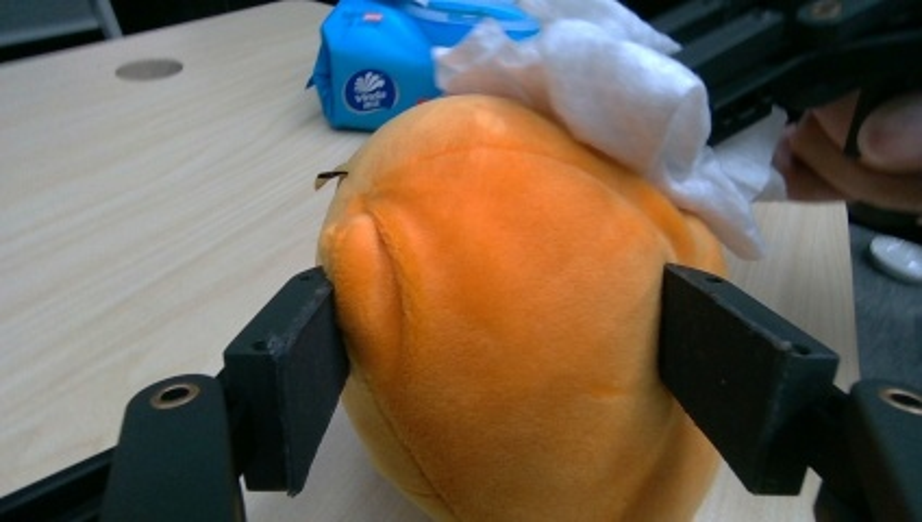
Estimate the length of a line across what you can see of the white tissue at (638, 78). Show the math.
Actual size ≈ 2.6 cm
Opposite edges: (600, 148), (662, 36)
Apparent size = √((662 - 600)² + (148 - 36)²) = 128 px
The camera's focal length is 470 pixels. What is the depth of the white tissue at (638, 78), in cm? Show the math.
Depth = focal length · actual size / apparent size = 470 · 2.6 / 128 = 9.5 cm
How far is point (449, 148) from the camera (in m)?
0.085
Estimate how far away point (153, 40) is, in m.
0.440
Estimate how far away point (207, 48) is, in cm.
43.3
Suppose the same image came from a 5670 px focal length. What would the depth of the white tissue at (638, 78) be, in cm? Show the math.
Depth = focal length · actual size / apparent size = 5670 · 2.6 / 128 = 115.2 cm
